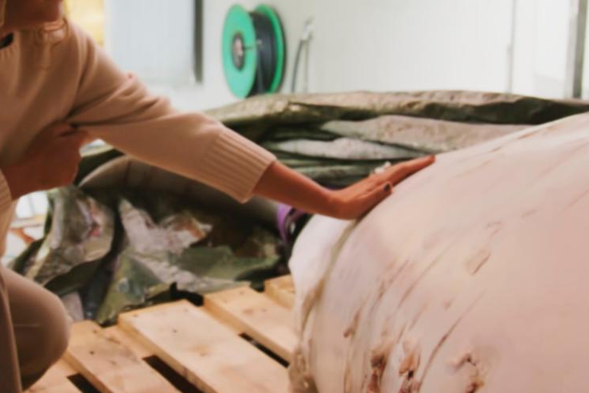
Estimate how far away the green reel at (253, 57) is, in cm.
448.0
